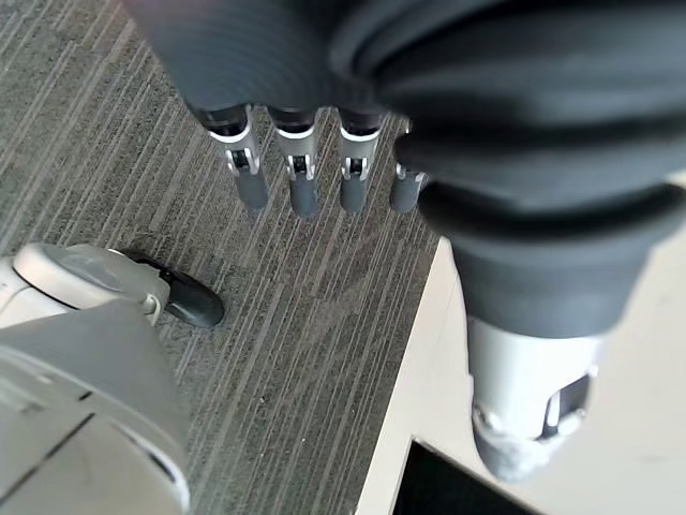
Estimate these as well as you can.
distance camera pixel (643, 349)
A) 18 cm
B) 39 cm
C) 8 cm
B) 39 cm
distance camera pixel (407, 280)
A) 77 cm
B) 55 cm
A) 77 cm
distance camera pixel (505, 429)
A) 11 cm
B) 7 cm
B) 7 cm
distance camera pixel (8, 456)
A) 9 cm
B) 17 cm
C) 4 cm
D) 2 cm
A) 9 cm
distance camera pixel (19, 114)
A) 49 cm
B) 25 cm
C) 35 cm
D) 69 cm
A) 49 cm
